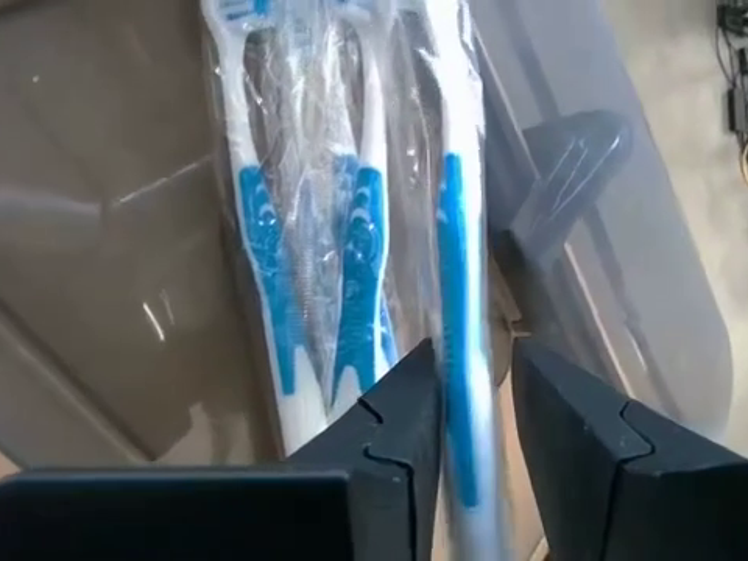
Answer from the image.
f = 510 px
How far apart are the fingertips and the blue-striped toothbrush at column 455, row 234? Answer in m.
My estimate: 0.029 metres.
